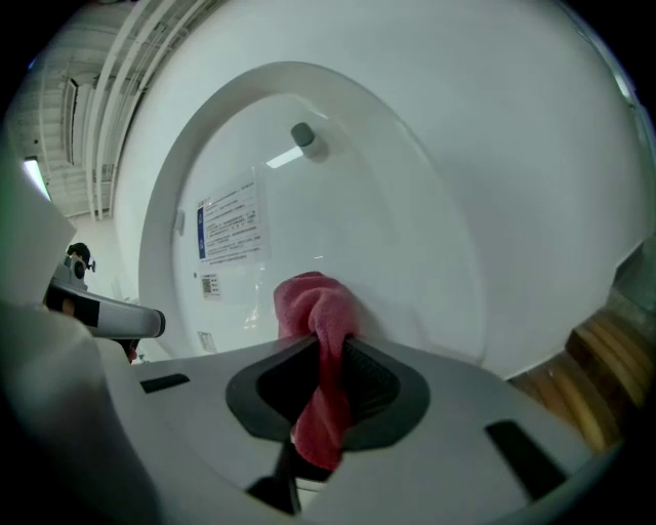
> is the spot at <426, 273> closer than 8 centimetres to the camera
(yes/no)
no
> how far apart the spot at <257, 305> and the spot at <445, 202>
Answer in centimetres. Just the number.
21.7
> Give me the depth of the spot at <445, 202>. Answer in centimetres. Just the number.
10.9
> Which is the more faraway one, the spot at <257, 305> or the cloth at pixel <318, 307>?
spot at <257, 305>
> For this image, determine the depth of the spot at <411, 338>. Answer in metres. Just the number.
0.123
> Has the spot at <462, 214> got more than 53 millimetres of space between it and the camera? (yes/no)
yes
